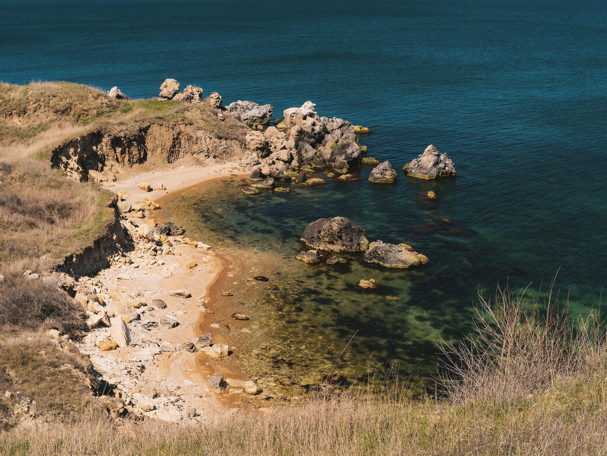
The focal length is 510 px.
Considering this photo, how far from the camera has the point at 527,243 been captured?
126 feet

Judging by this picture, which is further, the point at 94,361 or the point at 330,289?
the point at 330,289

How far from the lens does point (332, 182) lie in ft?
177

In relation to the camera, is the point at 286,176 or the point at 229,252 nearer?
the point at 229,252

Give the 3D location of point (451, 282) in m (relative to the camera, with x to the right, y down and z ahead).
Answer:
(9.76, 3.59, 33.32)

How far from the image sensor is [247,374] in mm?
24586

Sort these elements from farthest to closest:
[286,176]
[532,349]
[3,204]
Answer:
[286,176], [3,204], [532,349]

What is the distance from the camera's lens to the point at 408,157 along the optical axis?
59468 mm

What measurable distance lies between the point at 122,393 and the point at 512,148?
53.9m

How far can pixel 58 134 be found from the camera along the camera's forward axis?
51025mm

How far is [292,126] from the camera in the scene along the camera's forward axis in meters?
66.9

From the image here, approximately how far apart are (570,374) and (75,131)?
1967 inches

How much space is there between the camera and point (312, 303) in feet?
102

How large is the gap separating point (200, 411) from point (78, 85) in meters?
50.2

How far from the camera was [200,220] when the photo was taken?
4405 centimetres

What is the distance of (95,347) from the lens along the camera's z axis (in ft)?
80.5

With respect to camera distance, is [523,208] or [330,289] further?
[523,208]

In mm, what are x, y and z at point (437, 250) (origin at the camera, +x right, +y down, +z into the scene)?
(10021, 1708, 37820)

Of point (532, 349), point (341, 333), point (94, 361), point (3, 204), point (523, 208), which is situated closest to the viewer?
point (532, 349)

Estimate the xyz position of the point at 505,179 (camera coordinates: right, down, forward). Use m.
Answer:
(20.82, -4.94, 51.84)

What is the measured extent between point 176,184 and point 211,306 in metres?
25.3

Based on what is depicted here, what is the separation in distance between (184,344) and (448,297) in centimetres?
1617

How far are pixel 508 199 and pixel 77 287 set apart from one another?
37073mm
